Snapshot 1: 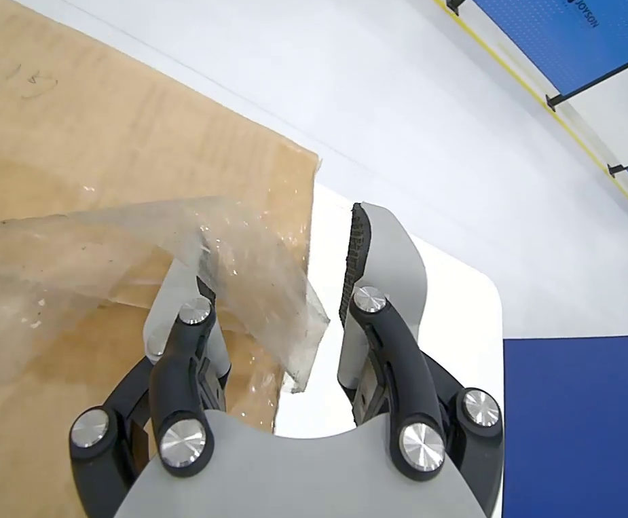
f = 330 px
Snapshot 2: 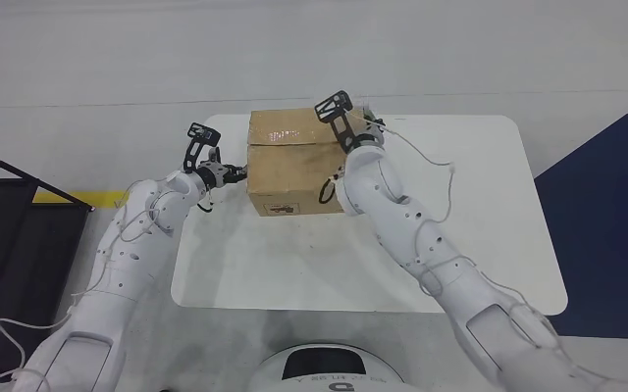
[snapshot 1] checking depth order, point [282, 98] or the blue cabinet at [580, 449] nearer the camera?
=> blue cabinet at [580, 449]
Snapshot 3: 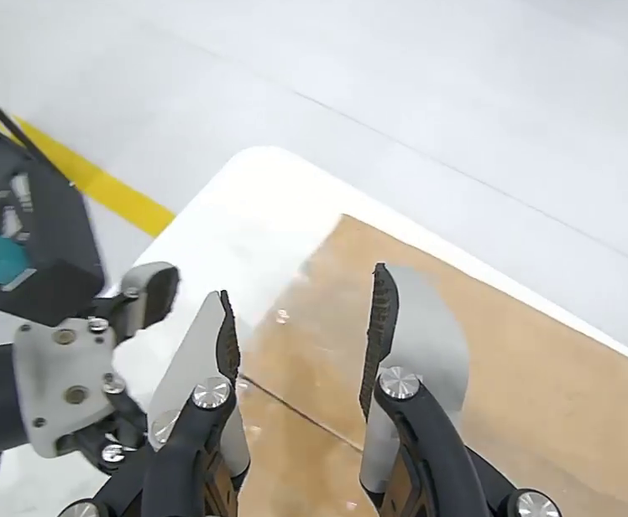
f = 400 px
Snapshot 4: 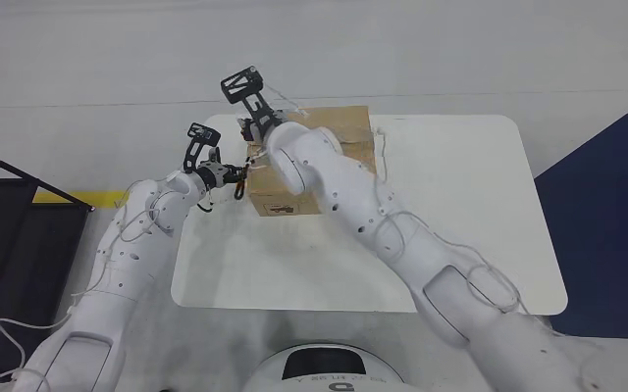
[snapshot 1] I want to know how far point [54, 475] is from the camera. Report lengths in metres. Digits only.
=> 0.118
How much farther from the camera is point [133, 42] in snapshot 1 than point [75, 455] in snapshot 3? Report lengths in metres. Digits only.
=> 0.574
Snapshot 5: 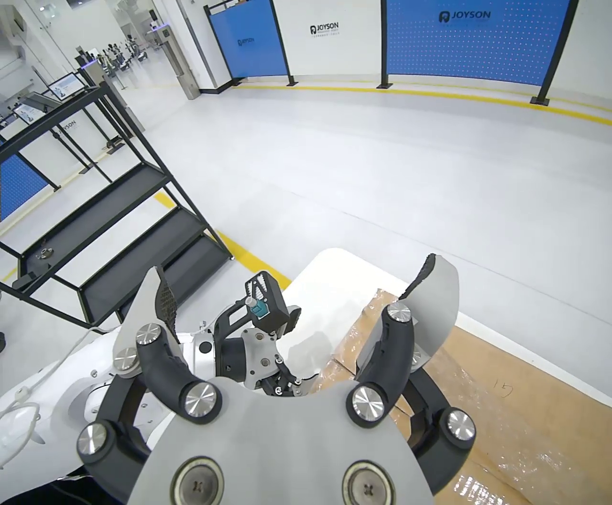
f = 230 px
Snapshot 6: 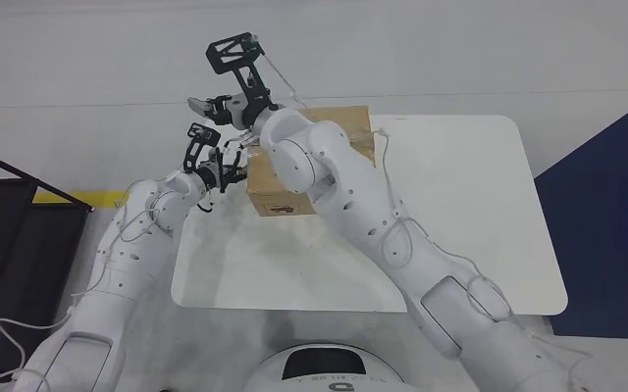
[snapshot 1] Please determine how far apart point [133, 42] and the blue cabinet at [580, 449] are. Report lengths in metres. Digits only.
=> 1.547
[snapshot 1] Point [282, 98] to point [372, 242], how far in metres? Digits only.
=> 1.231
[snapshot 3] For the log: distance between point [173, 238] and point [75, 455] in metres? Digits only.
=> 0.220
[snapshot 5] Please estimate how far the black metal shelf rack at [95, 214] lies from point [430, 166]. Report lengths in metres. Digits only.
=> 1.929
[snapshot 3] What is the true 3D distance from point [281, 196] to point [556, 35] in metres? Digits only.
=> 1.549
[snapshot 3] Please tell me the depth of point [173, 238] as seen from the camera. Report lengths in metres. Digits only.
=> 0.436
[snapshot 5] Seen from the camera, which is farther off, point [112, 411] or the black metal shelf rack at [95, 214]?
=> black metal shelf rack at [95, 214]
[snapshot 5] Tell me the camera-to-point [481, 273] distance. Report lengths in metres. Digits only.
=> 1.042
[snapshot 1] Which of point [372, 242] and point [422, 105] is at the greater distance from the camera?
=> point [422, 105]
